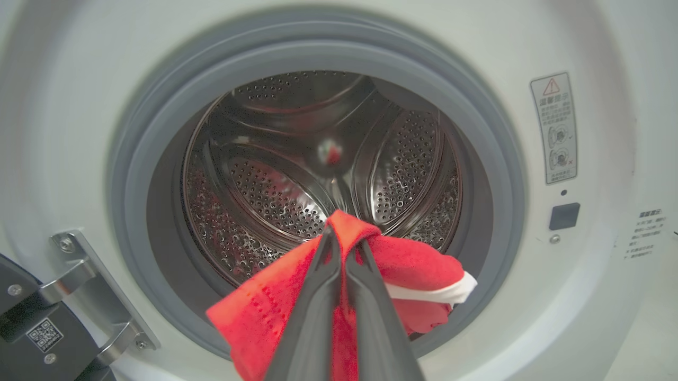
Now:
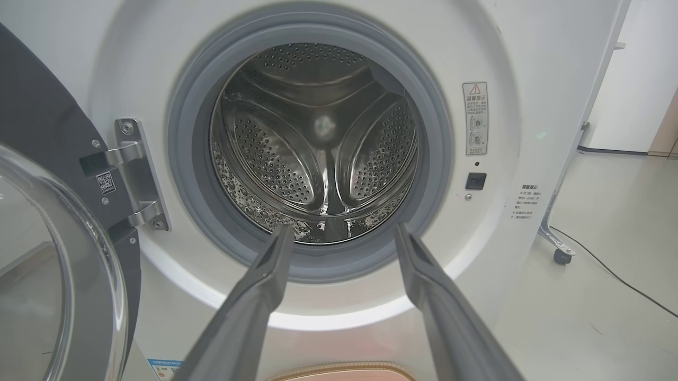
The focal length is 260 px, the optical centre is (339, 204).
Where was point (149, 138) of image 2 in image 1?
[97, 249]
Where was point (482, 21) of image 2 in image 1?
out of view
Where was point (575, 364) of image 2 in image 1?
out of view
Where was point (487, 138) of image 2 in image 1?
[576, 154]
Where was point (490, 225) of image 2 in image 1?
[592, 271]
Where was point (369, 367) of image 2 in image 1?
out of view
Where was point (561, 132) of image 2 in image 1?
out of view
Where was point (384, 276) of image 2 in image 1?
[447, 355]
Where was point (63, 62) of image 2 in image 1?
out of view
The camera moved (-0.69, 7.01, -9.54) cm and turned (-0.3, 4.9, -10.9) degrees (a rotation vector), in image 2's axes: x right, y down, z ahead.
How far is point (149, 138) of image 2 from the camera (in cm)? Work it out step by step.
Match in image 1: (97, 249)
Lens distortion: too large to triangulate
Depth ≈ 28.4 cm
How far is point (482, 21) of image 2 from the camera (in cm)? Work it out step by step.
Match in image 1: out of view, so can't triangulate
Depth ≈ 23.8 cm
